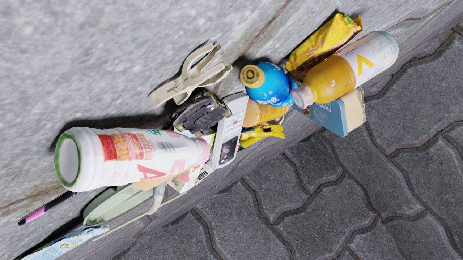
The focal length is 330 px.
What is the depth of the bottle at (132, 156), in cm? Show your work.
Endpoints: (54, 160), (207, 160)
Physical size: about 18.9 cm
Apparent size = 207 - 54 = 153 px
Depth = focal length * physical size / apparent size = 330 * 18.9 / 153 = 40.8 cm
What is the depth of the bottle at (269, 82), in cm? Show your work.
Endpoints: (243, 84), (299, 84)
Physical size: about 9.1 cm
Apparent size = 299 - 243 = 56 px
Depth = focal length * physical size / apparent size = 330 * 9.1 / 56 = 53.6 cm
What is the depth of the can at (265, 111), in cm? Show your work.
Endpoints: (245, 111), (287, 111)
Physical size: about 8.5 cm
Apparent size = 287 - 245 = 42 px
Depth = focal length * physical size / apparent size = 330 * 8.5 / 42 = 66.8 cm
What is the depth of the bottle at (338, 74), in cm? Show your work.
Endpoints: (294, 102), (395, 40)
Physical size: about 19.5 cm
Apparent size = sqrt((395 - 294)^2 + (102 - 40)^2) = 119 px
Depth = focal length * physical size / apparent size = 330 * 19.5 / 119 = 54.1 cm
